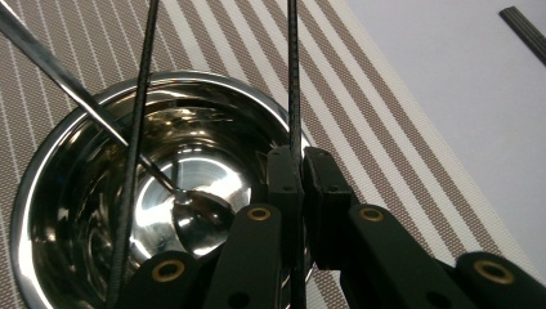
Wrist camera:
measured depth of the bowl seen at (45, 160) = 12.7 cm
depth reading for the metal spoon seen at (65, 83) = 13.1 cm
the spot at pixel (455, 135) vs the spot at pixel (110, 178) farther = The spot at pixel (455, 135)
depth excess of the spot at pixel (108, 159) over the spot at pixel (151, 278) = 9.9 cm
